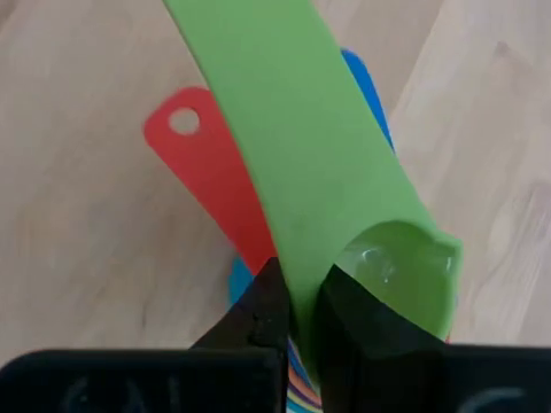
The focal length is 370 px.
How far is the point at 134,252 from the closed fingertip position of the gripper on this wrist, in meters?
0.09

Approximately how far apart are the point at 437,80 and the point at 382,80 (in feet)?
0.13

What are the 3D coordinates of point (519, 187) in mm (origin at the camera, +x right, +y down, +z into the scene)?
(154, -12, 245)

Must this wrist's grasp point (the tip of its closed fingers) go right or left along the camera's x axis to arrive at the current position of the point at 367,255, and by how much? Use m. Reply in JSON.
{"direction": "right", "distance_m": 0.024}

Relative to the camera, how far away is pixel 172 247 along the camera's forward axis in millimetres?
171

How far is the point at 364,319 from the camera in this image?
0.07 meters

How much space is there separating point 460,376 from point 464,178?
0.22m

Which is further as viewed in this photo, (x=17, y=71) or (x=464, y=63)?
(x=464, y=63)

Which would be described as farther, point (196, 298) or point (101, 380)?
point (196, 298)

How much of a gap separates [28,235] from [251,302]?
0.409ft

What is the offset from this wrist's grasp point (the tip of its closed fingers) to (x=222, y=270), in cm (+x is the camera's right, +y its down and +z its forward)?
(-3.0, 1.1, 6.8)

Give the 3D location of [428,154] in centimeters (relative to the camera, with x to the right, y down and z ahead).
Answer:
(8.9, -3.0, 22.3)

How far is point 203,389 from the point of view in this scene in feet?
0.12

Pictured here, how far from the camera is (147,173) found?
0.17 meters

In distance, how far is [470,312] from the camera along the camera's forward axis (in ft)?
0.74

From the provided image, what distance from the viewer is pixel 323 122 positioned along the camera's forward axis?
9.2cm

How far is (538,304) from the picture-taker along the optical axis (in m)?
0.24

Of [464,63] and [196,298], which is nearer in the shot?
[196,298]

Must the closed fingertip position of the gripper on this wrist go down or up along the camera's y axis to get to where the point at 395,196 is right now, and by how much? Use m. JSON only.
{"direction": "up", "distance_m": 0.022}

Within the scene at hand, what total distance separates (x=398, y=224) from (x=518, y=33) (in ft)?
0.77

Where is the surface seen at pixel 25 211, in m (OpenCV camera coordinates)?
(-0.105, 0.002, 0.151)

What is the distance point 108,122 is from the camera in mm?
165

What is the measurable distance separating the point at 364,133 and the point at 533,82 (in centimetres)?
22.8

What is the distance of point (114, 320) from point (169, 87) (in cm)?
11.0

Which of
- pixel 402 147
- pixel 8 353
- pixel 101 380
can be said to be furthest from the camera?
pixel 402 147

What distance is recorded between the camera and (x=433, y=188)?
8.76 inches

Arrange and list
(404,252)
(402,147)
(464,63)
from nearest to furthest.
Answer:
1. (404,252)
2. (402,147)
3. (464,63)
